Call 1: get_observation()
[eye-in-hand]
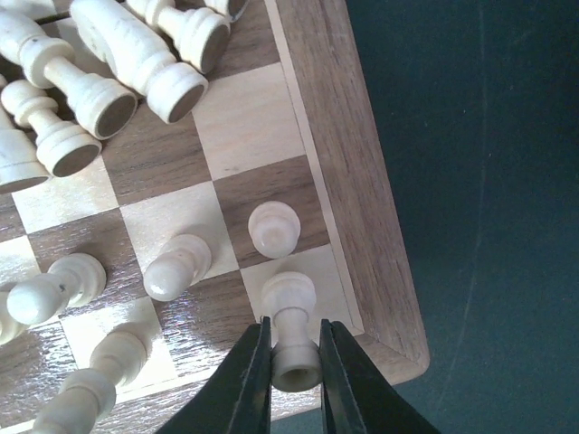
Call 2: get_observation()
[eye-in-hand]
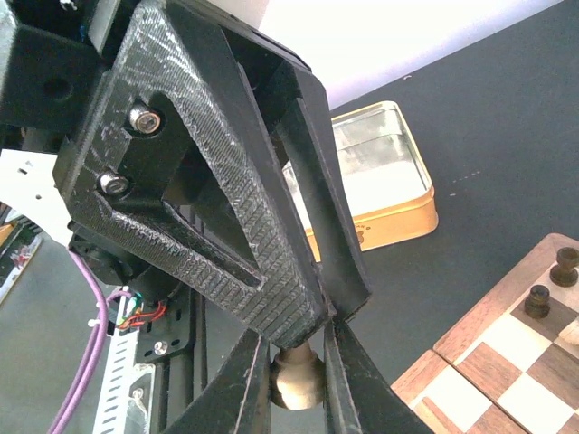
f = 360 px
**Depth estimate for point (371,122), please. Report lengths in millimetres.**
~473 millimeters

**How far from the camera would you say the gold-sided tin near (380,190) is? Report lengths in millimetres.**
~441 millimeters

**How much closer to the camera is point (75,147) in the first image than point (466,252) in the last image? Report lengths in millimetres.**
240 millimeters

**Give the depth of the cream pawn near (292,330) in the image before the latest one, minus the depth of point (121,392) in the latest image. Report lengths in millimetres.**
-289 millimeters

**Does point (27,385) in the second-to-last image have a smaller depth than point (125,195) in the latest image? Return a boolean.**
false

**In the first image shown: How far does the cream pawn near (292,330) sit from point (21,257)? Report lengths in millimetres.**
~89 millimeters

